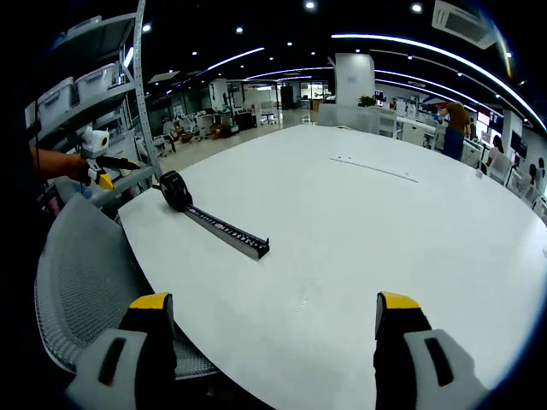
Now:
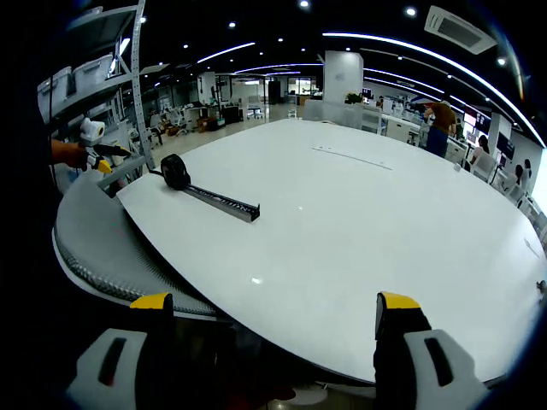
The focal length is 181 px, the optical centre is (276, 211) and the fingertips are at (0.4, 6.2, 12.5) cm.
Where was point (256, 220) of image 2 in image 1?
[265, 257]
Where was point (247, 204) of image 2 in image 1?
[254, 236]
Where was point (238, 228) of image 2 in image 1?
[243, 265]
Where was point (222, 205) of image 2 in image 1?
[225, 235]
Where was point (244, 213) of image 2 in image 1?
[250, 248]
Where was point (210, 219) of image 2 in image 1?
[212, 250]
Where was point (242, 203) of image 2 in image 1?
[248, 235]
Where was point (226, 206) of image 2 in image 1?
[230, 236]
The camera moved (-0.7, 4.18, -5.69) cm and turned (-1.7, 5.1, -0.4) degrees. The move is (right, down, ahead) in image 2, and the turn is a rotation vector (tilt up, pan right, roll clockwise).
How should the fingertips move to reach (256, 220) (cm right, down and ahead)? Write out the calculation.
Match in image 1: (265, 257)
Lens distortion: small
With the camera's turn undone = (265, 257) rotated by (1.7, -5.1, 0.4) degrees = (249, 252)
Shift in y = 252 − 220 = 32 px
Pixels from centre = 252 − 211 = 41 px
Depth = (focal length × move down − pixels from centre × move ahead) ÷ shift = (181 × 4.18 − 41 × (-5.69)) ÷ 32 = (756.58 − (-233.29)) ÷ 32 = 989.87 ÷ 32 = 30.9 cm
Right of the camera = (x − centre x) × depth ÷ focal length = (256 − 276) × 30.9 ÷ 181 = -3.4 cm
Down from the camera = (y − centre y) × depth ÷ focal length = (220 − 211) × 30.9 ÷ 181 = 1.5 cm
From the fingertips = (right, down, depth) − fingertips = (-3.4, 1.5, 30.9) − (0.4, 6.2, 12.5) = (-3.8, -4.7, 18.4) cm
Between the fingers? no
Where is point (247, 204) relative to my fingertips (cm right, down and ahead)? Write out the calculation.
Match in image 1: (254, 236)
Lens distortion: small
With the camera's turn undone = (254, 236) rotated by (1.7, -5.1, 0.4) degrees = (237, 231)
Shift in y = 231 − 204 = 27 px
Pixels from centre = 231 − 211 = 20 px
Depth = (focal length × move down − pixels from centre × move ahead) ÷ shift = (181 × 4.18 − 20 × (-5.69)) ÷ 27 = (756.58 − (-113.8)) ÷ 27 = 870.38 ÷ 27 = 32.2 cm
Right of the camera = (x − centre x) × depth ÷ focal length = (247 − 276) × 32.2 ÷ 181 = -5.2 cm
Down from the camera = (y − centre y) × depth ÷ focal length = (204 − 211) × 32.2 ÷ 181 = -1.2 cm
From the fingertips = (right, down, depth) − fingertips = (-5.2, -1.2, 32.2) − (0.4, 6.2, 12.5) = (-5.6, -7.4, 19.7) cm
Between the fingers? no
